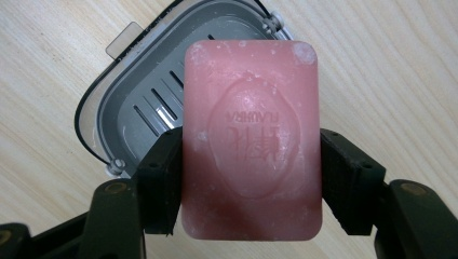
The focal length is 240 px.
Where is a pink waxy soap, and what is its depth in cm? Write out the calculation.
Location: (252, 196)
Edge pixels: (251, 41), (251, 240)
Size in the image = 240 − 41 = 199 px
Physical size ≈ 7.2 cm
Depth = focal length × physical size ÷ size in the image = 240 × 7.2 ÷ 199 = 8.7 cm
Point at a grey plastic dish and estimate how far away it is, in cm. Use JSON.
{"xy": [129, 110], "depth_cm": 15.1}
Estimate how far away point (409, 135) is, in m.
0.192
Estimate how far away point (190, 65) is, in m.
0.085
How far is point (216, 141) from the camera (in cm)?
8.4
